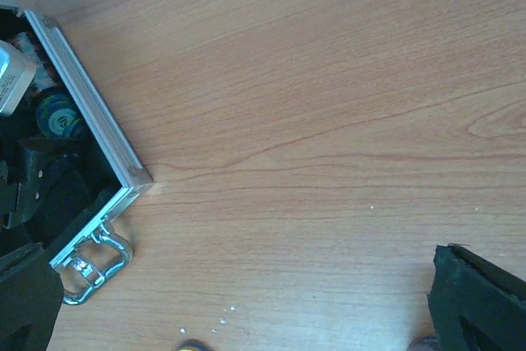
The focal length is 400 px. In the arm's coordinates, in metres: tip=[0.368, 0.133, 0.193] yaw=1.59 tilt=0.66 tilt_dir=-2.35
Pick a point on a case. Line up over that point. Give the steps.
Case: at (91, 225)
Spot straight below the gripper: (381, 179)
Offset right in the image: about -0.224 m
Offset up in the image: about -0.051 m
Image right, in the arm's axes = (cos(yaw), sin(yaw)) = (cos(1.59), sin(1.59)) = (-0.019, 1.000)
Image up, in the arm's axes = (-sin(yaw), cos(yaw)) = (-1.000, -0.019)
Move = offset right * image right + offset up * image up = -0.224 * (-0.019, 1.000) + (-0.051) * (-1.000, -0.019) = (0.055, -0.223) m
New position = tip + move = (0.368, 0.133) + (0.055, -0.223) = (0.423, -0.090) m
Distance to move = sqrt(0.055^2 + (-0.223)^2) = 0.230 m
Lined up before the move (within 0.02 m)? 0.230 >= 0.02, so no
